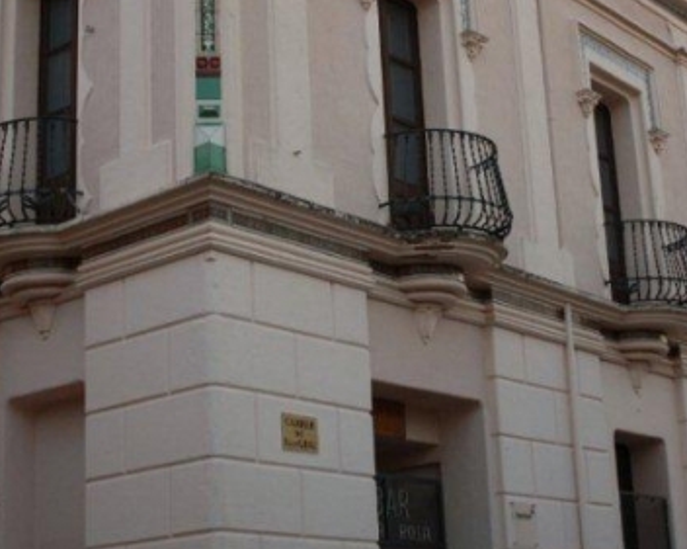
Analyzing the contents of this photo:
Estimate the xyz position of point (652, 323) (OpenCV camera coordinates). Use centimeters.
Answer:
(325, 51, 1653)

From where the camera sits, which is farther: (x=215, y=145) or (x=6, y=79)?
(x=6, y=79)

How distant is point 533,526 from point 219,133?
4.86m

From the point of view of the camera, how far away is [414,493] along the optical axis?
14.2 meters

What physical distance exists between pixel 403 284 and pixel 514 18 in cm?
399

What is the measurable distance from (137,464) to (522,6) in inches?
274

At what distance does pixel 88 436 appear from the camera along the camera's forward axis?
12431 millimetres

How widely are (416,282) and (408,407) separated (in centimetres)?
134

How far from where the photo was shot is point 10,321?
13619mm

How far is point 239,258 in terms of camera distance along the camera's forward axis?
12.1m

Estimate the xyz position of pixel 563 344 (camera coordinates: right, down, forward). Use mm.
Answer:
(2167, 689, 15562)

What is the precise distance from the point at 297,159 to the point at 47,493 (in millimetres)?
3495

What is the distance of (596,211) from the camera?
1689 centimetres

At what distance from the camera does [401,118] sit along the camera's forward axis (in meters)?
14.8

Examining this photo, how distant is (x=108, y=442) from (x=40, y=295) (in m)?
1.52

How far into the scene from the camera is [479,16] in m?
15.6

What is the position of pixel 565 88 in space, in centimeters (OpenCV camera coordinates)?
(239, -200, 1682)

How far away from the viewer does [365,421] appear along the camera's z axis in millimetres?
12780

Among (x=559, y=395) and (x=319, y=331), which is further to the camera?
(x=559, y=395)

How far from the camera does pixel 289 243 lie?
41.0 feet

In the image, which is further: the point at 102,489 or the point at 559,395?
the point at 559,395
